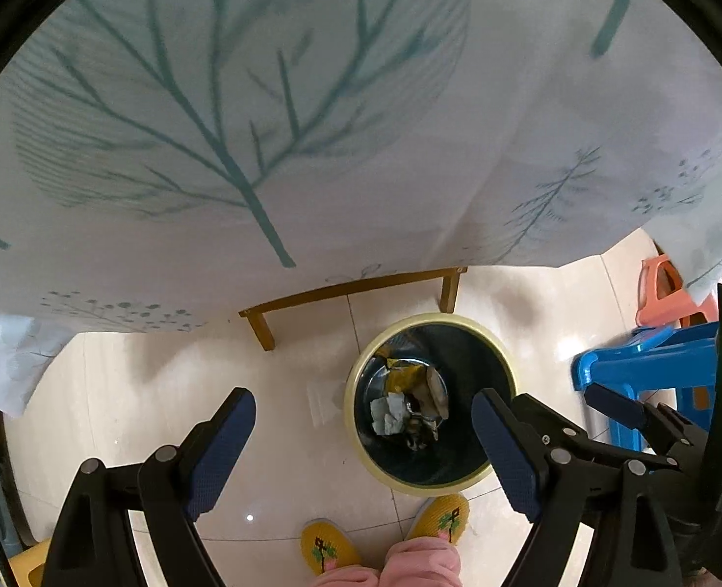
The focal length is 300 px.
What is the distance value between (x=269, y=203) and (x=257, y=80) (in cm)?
3.9

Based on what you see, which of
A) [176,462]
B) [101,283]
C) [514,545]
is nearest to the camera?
[176,462]

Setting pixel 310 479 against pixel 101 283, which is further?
pixel 310 479

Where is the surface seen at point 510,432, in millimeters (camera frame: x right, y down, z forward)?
(46, 42, 78)

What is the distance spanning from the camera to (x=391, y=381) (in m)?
0.559

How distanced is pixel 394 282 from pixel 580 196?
41.5 cm

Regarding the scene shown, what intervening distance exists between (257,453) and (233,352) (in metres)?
0.224

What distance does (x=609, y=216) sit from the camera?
4.59 inches

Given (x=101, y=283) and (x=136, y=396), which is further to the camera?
(x=136, y=396)

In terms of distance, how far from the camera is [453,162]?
0.075 metres

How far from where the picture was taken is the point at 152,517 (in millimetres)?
41

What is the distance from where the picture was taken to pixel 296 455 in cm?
54.4

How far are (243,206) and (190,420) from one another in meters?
0.665

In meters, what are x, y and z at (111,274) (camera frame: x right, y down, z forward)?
(-0.088, -0.008, 0.080)

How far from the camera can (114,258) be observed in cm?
7.3

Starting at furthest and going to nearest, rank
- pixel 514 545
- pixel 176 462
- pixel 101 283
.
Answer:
pixel 514 545, pixel 101 283, pixel 176 462

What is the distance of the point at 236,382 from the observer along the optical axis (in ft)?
1.922

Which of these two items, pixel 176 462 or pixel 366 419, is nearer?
pixel 176 462

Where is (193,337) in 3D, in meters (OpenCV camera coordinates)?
(-0.383, 0.096, 0.611)

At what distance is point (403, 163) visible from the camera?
7.3 centimetres

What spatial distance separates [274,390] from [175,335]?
279 mm

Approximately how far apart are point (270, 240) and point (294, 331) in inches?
21.63

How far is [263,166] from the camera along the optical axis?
6.3 centimetres
